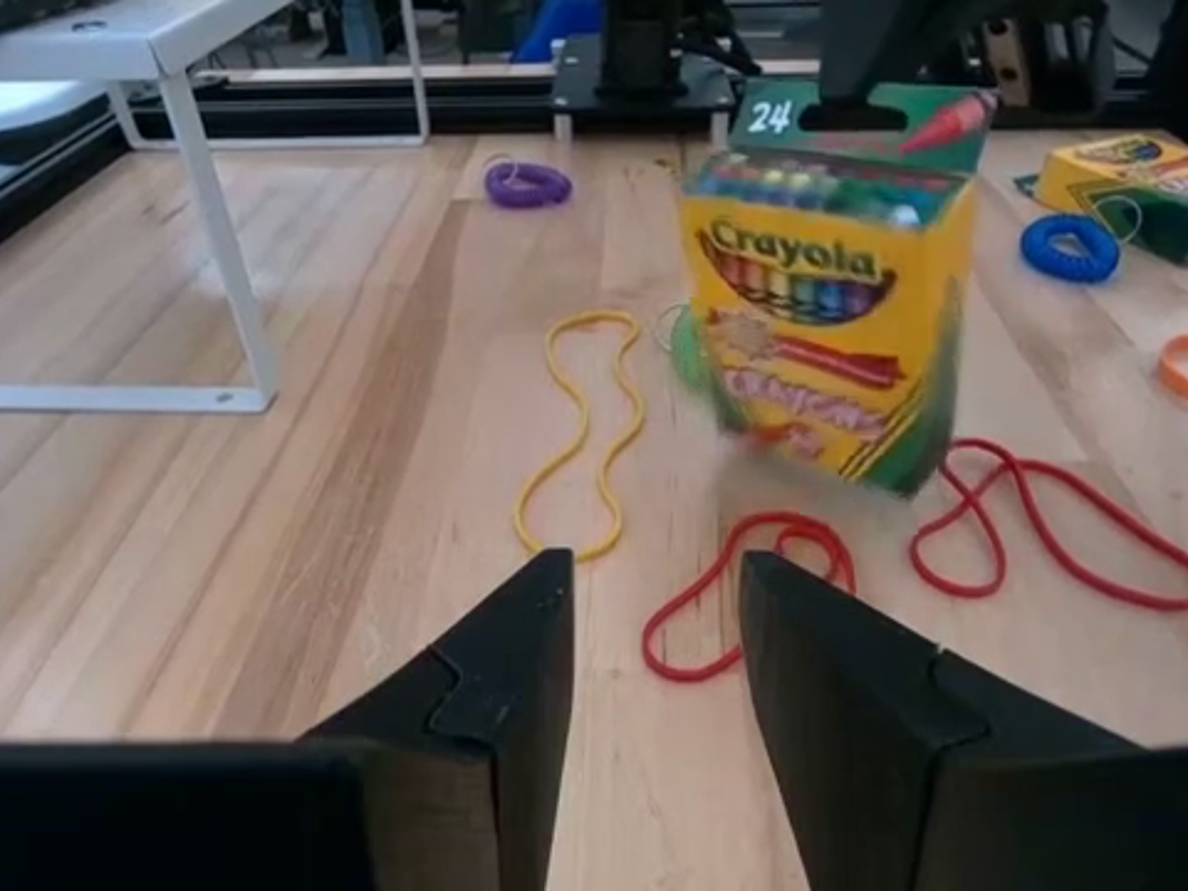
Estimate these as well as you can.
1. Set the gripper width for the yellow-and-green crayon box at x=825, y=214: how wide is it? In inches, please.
2.9
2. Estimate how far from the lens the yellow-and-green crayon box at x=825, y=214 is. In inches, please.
7.8
